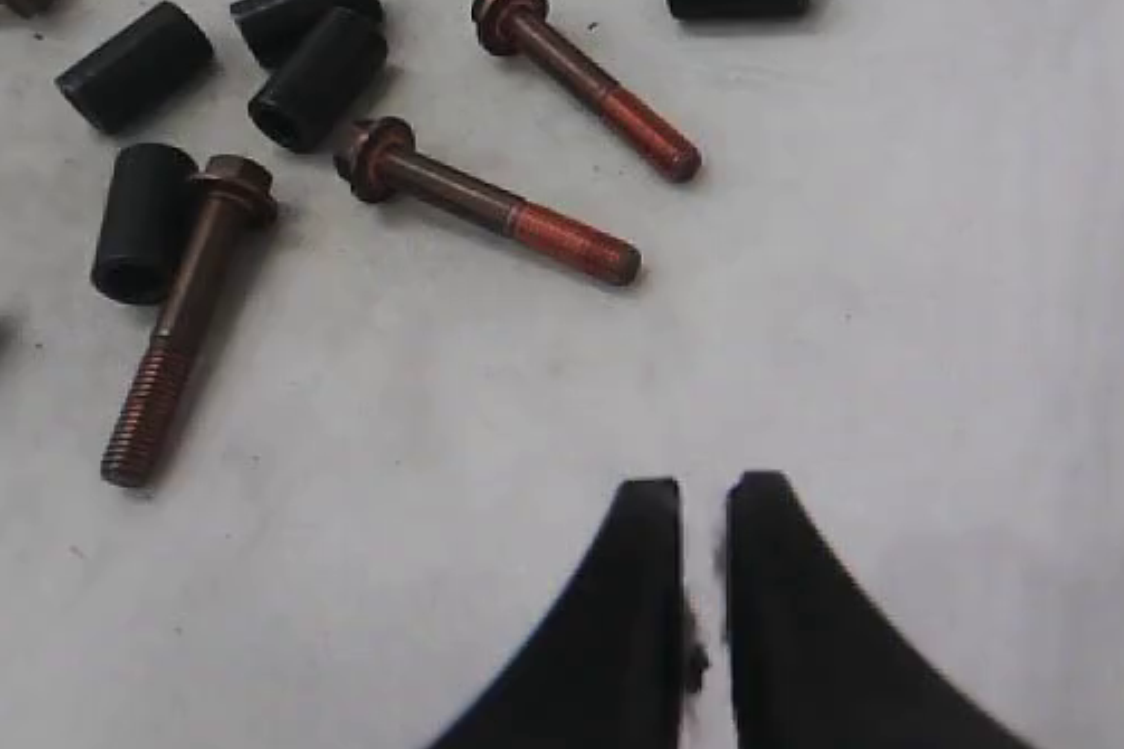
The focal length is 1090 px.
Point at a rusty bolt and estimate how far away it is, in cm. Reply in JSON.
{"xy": [380, 162], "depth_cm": 23.9}
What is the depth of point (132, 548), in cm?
20.6
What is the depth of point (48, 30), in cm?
29.7
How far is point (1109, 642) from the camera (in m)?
0.176
